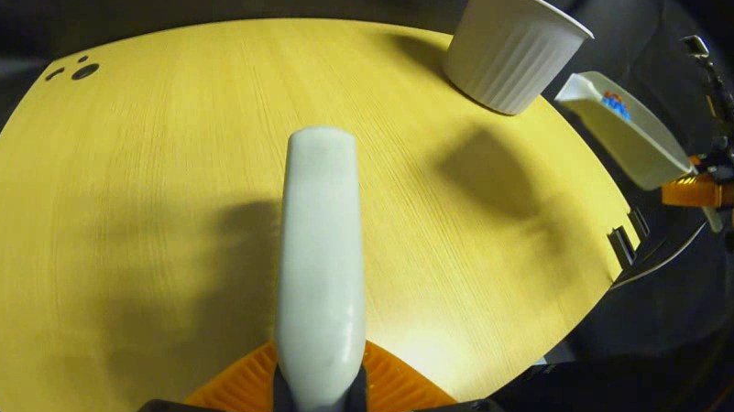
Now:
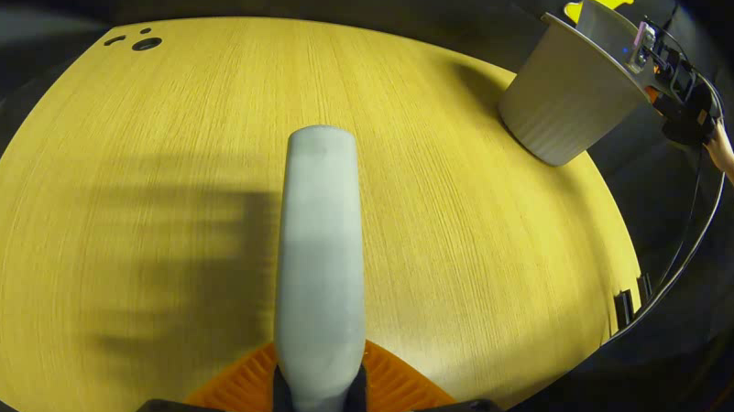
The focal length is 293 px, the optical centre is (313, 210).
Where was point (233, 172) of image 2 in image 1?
[177, 176]
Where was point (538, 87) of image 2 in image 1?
[478, 44]
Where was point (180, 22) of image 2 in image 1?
[114, 44]
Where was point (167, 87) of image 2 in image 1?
[110, 108]
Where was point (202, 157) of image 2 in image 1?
[148, 167]
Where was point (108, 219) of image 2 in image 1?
[73, 241]
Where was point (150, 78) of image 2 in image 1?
[92, 103]
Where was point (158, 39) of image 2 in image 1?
[96, 65]
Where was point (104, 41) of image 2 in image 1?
[45, 77]
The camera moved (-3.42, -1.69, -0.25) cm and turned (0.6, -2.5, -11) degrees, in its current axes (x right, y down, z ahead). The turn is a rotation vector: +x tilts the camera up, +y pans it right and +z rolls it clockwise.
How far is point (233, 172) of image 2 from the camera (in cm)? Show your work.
Match in image 1: (177, 176)
Lens distortion: too large to triangulate
Depth by eye ≈ 26.7 cm
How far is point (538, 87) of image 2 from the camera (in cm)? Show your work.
Match in image 1: (478, 44)
Lens distortion: too large to triangulate
Depth by eye ≈ 30.7 cm
